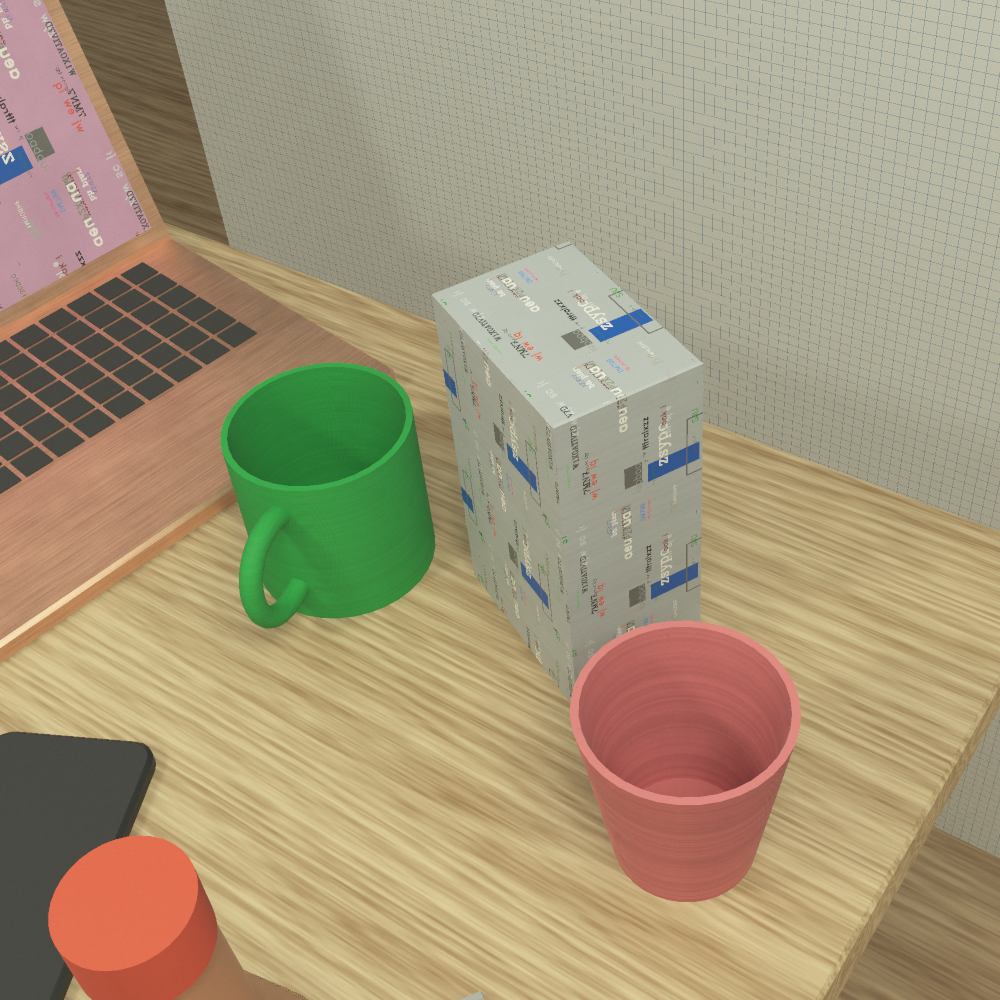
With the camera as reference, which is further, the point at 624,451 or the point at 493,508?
the point at 493,508

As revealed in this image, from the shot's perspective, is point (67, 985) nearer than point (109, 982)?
No

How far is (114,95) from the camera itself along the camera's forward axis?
2.505 m

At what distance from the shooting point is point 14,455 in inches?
28.50

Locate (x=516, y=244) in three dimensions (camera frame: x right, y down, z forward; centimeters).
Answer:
(1.4, -21.0, 115.7)

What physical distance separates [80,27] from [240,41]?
1707mm

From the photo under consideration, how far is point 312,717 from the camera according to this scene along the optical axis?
23.69 inches

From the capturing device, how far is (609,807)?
0.489m

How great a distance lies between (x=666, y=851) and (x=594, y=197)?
0.681 metres

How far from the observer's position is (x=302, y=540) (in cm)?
60.6

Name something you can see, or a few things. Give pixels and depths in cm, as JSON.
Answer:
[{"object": "cup", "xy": [685, 743], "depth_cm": 54.7}, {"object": "mug", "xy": [335, 524], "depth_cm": 60.0}]

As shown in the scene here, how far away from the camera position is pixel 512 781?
0.569m

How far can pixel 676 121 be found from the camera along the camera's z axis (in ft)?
3.221

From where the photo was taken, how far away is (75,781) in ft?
1.899

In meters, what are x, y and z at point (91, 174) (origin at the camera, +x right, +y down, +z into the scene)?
(-0.238, -0.190, 0.823)

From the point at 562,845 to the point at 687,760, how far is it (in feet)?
0.193

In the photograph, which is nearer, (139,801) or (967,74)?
(139,801)

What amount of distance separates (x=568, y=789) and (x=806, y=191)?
538 mm
